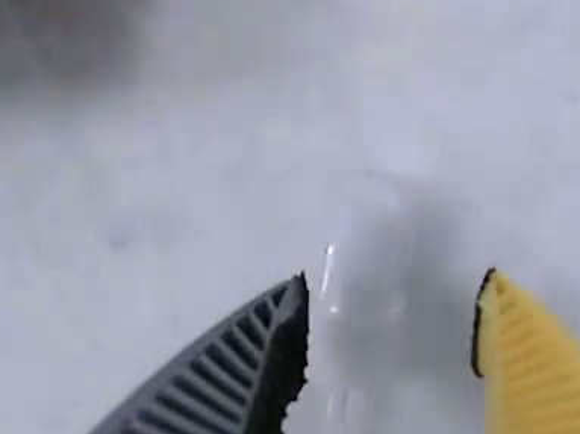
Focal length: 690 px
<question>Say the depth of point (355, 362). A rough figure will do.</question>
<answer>16 centimetres.</answer>
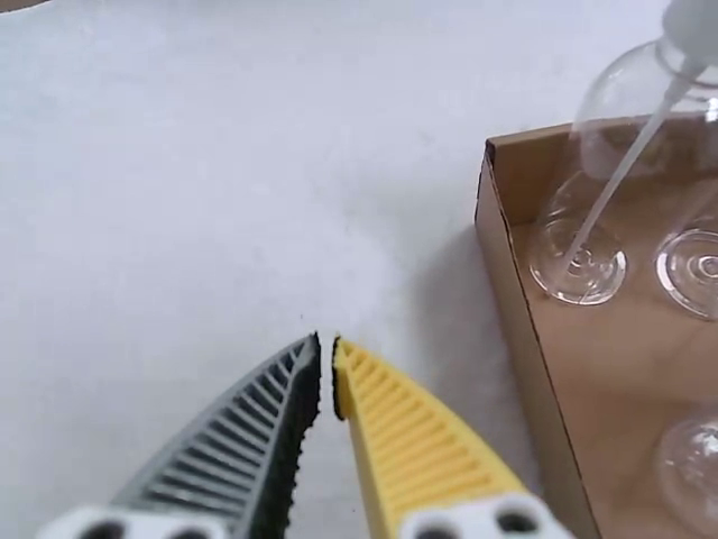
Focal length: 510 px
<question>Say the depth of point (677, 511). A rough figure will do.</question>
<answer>16 centimetres.</answer>
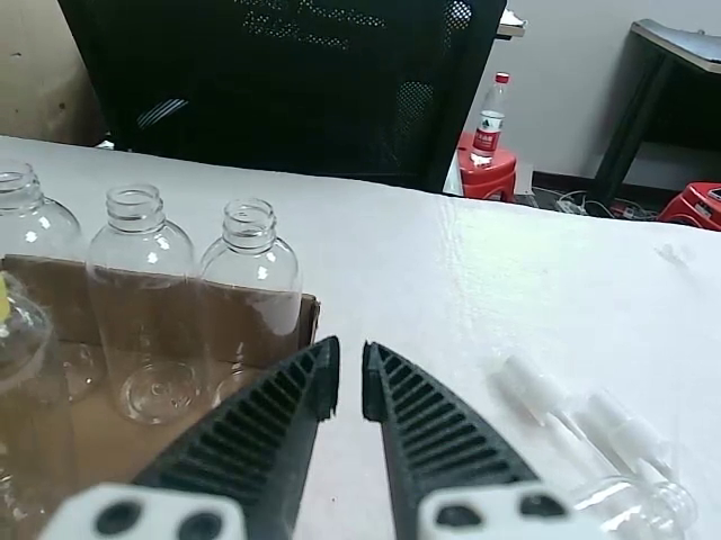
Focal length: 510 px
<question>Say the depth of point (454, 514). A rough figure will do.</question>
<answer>8 centimetres.</answer>
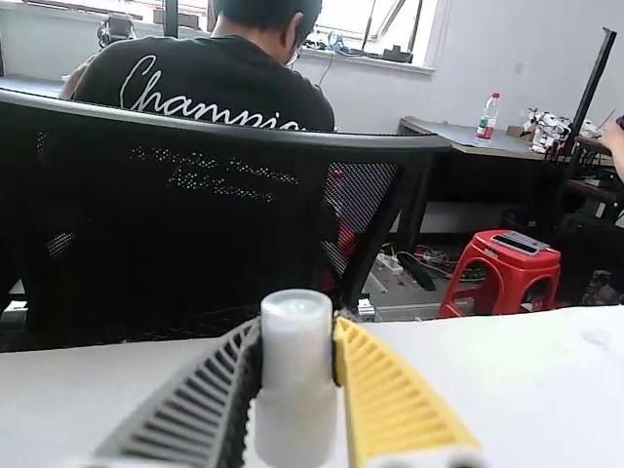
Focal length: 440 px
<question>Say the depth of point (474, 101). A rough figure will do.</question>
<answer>213 centimetres.</answer>
